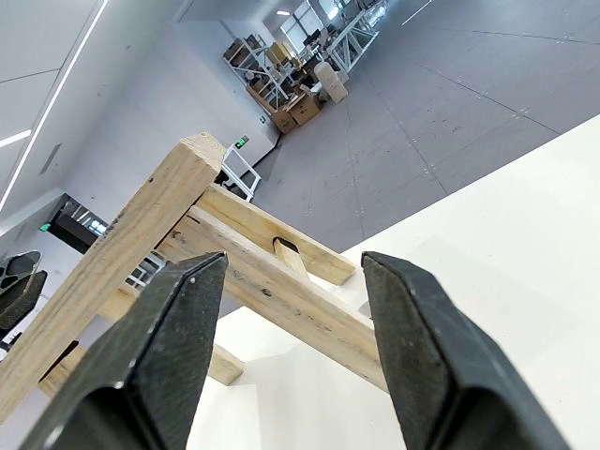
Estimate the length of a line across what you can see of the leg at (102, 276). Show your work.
Actual span ≈ 2.8 cm
Endpoints: (81, 259), (117, 288)
Apparent span = √((117 − 81)² + (288 − 259)²) = 46 px
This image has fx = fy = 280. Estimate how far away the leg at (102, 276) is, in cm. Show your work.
Depth = focal length × actual span ÷ apparent span = 280 × 2.8 ÷ 46 = 17.0 cm
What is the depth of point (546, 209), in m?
0.268
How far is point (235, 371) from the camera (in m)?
0.420
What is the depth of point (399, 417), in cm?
7.3
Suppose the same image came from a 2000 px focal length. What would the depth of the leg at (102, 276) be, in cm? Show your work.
Depth = focal length × actual span ÷ apparent span = 2000 × 2.8 ÷ 46 = 121.7 cm
